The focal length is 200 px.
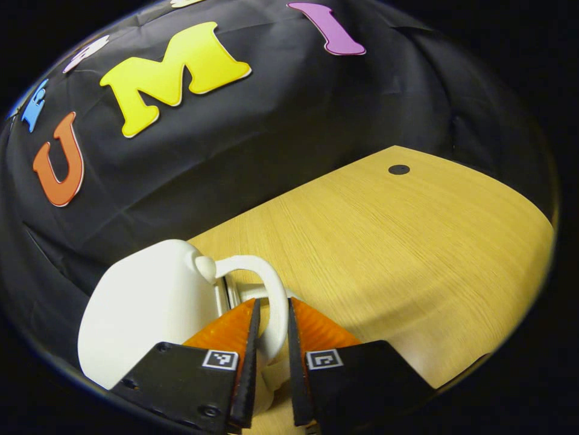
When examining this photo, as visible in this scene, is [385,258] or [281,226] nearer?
[385,258]

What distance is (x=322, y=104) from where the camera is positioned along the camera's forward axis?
363mm

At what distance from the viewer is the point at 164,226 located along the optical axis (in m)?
0.407

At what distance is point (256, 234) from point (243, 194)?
0.115m

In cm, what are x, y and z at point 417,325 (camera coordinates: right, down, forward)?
(13.9, 12.8, 13.6)

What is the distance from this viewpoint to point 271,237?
363 millimetres

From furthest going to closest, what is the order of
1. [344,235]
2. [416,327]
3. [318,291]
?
[344,235] → [318,291] → [416,327]

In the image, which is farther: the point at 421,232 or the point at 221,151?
the point at 221,151

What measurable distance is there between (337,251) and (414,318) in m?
0.160

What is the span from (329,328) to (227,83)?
0.457 metres

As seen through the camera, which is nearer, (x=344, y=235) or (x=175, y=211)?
(x=344, y=235)

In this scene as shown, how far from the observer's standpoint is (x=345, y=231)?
30.6cm

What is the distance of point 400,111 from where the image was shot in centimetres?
41.6

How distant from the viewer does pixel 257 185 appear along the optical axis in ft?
1.403

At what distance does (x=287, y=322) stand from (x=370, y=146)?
51.4 cm

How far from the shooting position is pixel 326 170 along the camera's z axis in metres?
0.461

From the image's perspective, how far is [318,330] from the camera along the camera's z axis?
0.091 metres

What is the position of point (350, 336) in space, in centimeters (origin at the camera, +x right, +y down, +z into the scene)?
(3.4, 7.3, 8.2)

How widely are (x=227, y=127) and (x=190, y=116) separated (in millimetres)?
85

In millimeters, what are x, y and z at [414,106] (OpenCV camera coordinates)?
(411, -404, 412)

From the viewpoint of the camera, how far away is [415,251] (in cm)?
21.8

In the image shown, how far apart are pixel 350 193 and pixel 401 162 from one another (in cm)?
19.5

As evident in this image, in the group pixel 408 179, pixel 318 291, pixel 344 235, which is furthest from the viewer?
pixel 408 179
